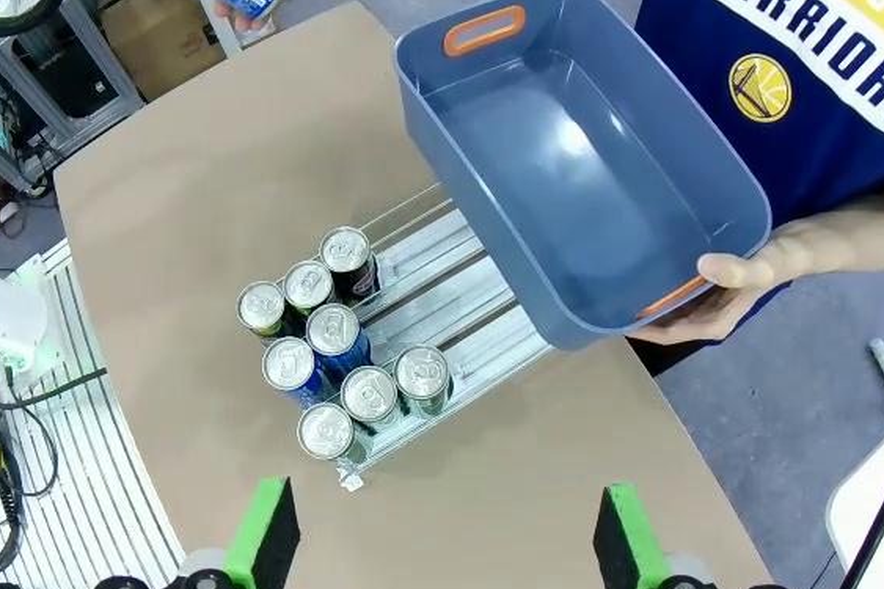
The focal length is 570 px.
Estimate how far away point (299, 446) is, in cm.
64.4
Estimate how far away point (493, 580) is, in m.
0.596
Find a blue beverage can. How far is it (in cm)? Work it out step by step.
Position in the image: (336, 335)
Edges: (316, 352), (360, 326)
Span in the image = sqrt((360 - 316)**2 + (352 - 326)**2) = 51 px
Real span ~ 4.9 cm
Distance = focal length * real span / span in the image = 570 * 4.9 / 51 = 54.8 cm
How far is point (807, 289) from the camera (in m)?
1.626
